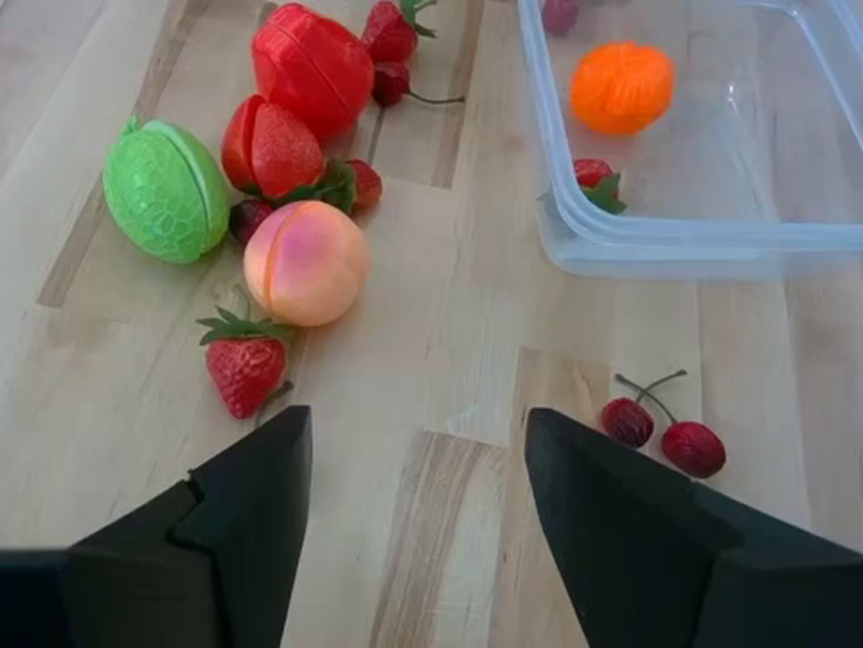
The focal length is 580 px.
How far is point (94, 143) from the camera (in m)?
0.300
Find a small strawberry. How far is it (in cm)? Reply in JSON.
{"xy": [369, 182], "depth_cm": 28.6}
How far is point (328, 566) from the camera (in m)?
0.227
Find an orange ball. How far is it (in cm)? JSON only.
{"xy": [624, 72], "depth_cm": 29.3}
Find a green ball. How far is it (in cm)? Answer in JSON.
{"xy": [166, 188], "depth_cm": 24.4}
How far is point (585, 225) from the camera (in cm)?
22.9
